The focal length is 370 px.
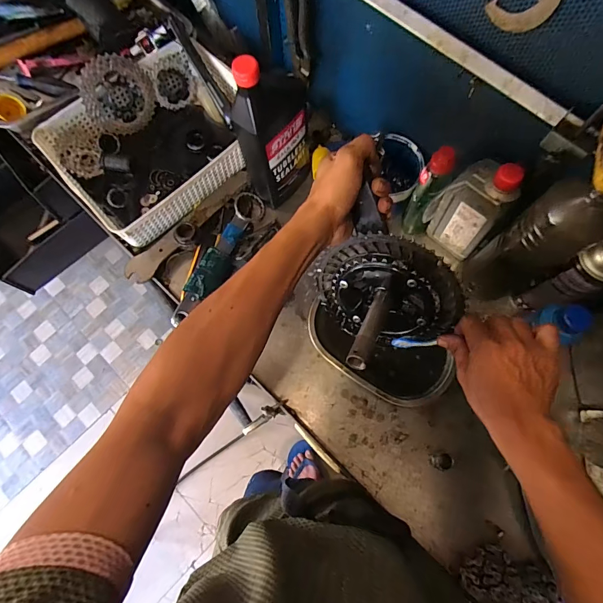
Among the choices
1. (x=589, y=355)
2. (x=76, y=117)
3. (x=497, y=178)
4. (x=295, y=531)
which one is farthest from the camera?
(x=76, y=117)

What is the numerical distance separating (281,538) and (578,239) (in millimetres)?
428

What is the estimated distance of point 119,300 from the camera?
1478 millimetres

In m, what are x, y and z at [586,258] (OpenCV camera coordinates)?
(0.331, -0.050, 0.429)

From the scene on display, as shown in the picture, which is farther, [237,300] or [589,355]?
[589,355]

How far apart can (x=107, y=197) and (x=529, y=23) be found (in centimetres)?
63.1

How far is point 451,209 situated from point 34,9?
0.786 metres

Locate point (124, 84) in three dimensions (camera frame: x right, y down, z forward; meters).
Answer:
(-0.304, -0.372, 0.638)

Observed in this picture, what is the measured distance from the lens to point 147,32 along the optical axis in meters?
0.636

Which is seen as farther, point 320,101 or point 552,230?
point 320,101

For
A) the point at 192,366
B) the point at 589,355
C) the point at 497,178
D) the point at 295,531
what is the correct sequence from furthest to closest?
the point at 589,355 > the point at 497,178 > the point at 295,531 > the point at 192,366

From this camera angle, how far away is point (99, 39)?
649mm

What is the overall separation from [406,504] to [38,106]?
0.840m

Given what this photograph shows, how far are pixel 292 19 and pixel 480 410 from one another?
0.588m

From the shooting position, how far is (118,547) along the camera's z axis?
217mm

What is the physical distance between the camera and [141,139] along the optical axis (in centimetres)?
68.4

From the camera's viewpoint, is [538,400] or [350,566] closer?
[350,566]

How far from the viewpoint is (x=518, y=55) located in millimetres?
378

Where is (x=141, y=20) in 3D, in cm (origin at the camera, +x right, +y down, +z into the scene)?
(-31.3, -55.0, 72.4)

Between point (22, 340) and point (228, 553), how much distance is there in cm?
150.4

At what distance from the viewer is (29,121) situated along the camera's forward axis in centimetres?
60.5

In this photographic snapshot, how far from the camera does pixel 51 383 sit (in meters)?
1.434

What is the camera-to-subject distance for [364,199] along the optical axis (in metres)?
0.420
